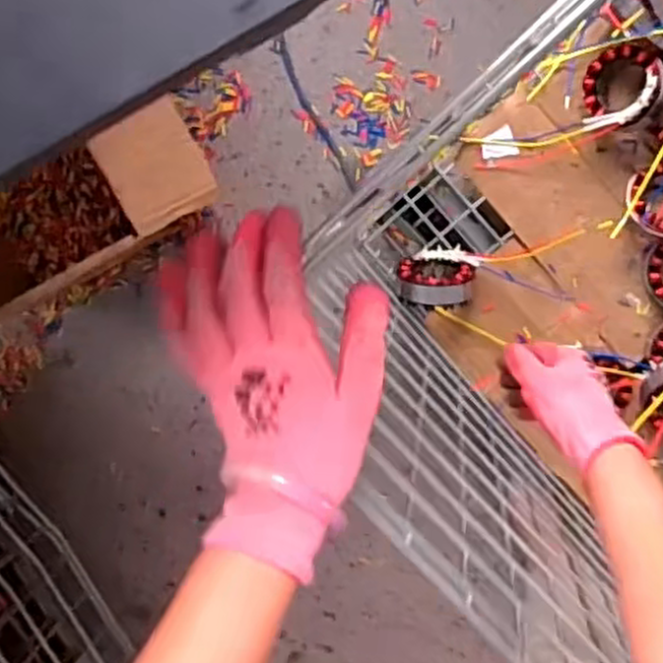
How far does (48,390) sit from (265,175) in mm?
432

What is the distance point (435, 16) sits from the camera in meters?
0.95

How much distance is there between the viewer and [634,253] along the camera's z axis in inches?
32.80

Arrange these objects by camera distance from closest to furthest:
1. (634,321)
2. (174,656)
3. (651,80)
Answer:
(174,656)
(651,80)
(634,321)

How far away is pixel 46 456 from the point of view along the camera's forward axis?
3.886 ft

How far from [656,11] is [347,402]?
0.52m

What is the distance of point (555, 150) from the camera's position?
83.6 cm

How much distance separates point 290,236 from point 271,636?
190mm

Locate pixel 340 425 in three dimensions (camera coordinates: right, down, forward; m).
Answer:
(0.006, 0.046, 0.402)

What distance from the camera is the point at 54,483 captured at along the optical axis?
119.5 cm

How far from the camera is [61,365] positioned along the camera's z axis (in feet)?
3.79

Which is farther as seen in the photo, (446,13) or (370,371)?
(446,13)

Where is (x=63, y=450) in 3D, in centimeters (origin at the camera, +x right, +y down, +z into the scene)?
(-37.0, 16.3, 118.7)

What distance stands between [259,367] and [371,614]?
86.9 centimetres

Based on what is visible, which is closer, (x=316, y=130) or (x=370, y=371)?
(x=370, y=371)

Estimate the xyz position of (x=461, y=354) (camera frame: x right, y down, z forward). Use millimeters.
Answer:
(151, 25, 896)

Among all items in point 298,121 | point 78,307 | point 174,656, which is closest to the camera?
point 174,656

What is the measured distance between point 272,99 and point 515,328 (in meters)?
0.42

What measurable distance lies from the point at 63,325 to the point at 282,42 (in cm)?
48.7

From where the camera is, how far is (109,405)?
1186 mm

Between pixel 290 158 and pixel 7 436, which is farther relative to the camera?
pixel 7 436

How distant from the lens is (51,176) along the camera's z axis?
1.06 metres

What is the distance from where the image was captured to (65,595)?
3.346ft
